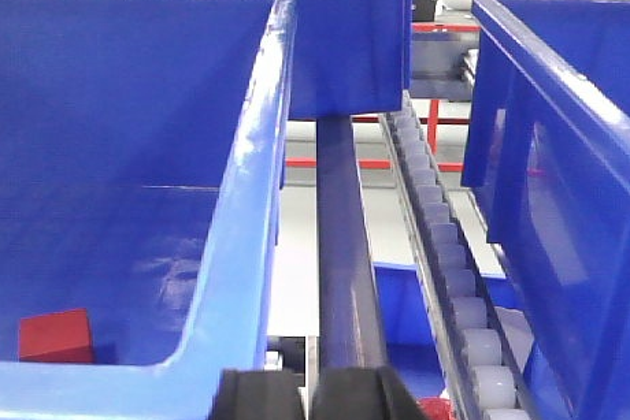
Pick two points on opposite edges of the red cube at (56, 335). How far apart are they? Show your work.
Physical size ≈ 3.7 cm
Edges: (19, 335), (91, 335)
Size in the image = 91 - 19 = 72 px
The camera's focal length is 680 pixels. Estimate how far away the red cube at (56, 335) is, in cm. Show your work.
Depth = focal length · physical size / size in the image = 680 · 3.7 / 72 = 34.9 cm
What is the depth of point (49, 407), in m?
0.137
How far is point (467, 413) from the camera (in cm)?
40.8
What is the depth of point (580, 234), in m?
0.367
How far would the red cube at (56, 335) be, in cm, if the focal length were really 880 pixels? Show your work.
Depth = focal length · physical size / size in the image = 880 · 3.7 / 72 = 45.2 cm
